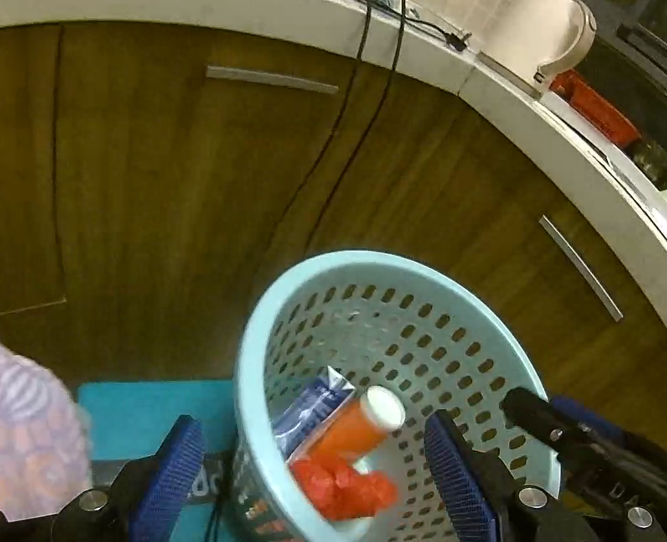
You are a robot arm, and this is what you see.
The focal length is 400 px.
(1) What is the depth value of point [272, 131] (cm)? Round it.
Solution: Point [272, 131] sits about 40 centimeters away.
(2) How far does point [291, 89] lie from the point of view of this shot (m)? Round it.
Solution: It's about 0.37 meters away.
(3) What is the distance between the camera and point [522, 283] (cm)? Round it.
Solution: Roughly 44 centimeters from the viewpoint.
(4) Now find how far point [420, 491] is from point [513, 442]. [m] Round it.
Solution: Looks like 0.13 meters.
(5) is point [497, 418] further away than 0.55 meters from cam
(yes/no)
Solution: No.
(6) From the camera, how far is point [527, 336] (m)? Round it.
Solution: Close to 0.44 meters.
